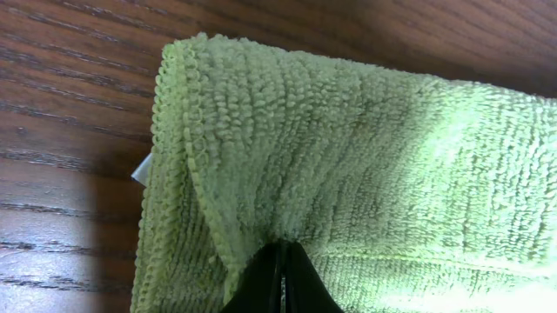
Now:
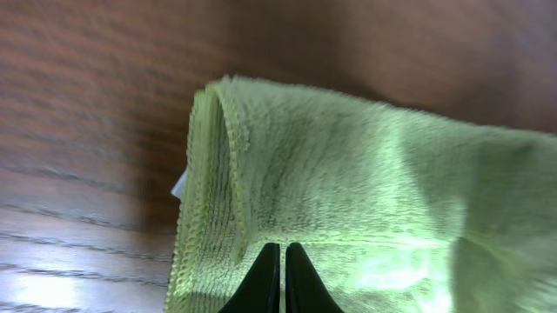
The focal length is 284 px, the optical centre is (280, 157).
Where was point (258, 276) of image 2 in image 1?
on the gripper
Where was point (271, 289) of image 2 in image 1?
on the gripper
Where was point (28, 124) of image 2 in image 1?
out of view
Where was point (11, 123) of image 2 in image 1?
out of view
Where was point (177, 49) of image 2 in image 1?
out of view
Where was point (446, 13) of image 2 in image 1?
out of view
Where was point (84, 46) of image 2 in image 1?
out of view
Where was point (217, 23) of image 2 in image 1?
out of view
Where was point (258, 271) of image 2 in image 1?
on the gripper
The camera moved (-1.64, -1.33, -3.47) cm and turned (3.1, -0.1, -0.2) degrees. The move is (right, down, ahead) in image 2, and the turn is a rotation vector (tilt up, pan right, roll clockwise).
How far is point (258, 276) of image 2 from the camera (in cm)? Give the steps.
In image 1: it moves with the camera, so can't triangulate
Estimated depth ≈ 6.8 cm
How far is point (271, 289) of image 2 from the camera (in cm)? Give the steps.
In image 1: it moves with the camera, so can't triangulate
Estimated depth ≈ 6.6 cm
